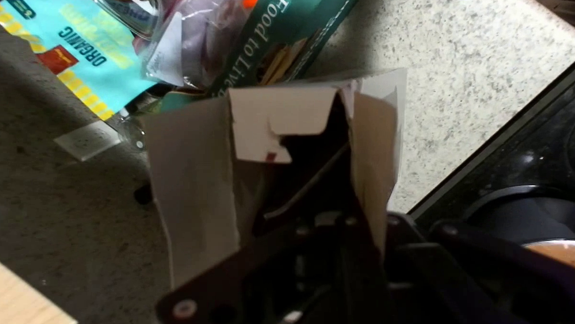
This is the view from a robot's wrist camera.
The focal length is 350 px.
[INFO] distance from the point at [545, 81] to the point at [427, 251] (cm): 62.8
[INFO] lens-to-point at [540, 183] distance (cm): 59.9
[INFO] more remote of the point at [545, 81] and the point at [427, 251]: point at [545, 81]
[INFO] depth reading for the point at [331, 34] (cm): 62.6
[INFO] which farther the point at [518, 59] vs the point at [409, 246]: point at [518, 59]
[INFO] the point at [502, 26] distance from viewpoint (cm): 56.5
